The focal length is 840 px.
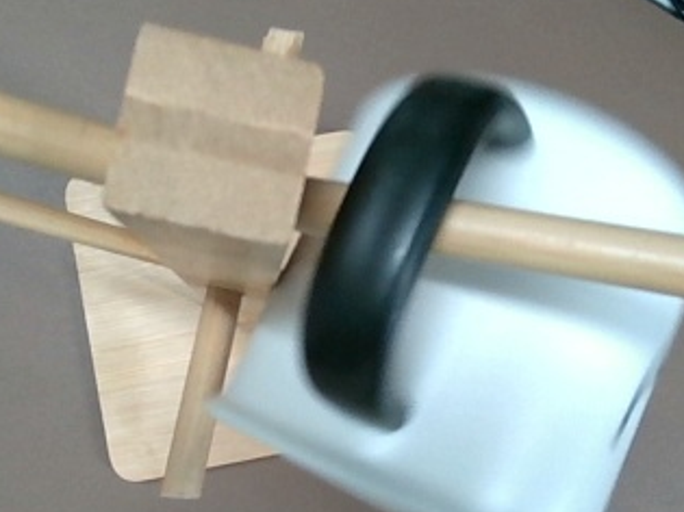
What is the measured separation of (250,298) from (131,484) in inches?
9.62

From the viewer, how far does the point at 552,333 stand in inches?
6.10

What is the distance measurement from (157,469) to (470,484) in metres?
0.301

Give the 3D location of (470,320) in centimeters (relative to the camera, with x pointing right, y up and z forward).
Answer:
(2.4, -1.2, 15.4)

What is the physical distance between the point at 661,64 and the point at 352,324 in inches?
16.14

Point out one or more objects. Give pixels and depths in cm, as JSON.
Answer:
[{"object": "cup", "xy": [515, 385], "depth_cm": 15.3}, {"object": "rack", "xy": [216, 144], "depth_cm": 11.0}]

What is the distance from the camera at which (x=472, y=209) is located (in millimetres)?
135

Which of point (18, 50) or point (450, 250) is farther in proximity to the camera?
point (18, 50)

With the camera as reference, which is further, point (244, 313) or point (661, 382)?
point (661, 382)

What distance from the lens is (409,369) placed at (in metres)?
0.151

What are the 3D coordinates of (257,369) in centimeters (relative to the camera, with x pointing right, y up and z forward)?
(-1.7, -2.3, 16.8)

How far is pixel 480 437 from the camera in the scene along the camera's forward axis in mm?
152

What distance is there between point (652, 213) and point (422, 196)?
0.186 feet

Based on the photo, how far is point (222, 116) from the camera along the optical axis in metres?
0.111

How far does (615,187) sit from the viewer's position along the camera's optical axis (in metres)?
0.162

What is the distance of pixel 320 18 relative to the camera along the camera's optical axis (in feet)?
1.516

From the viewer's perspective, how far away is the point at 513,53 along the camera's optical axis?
0.470 meters

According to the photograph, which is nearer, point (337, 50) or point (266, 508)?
point (266, 508)
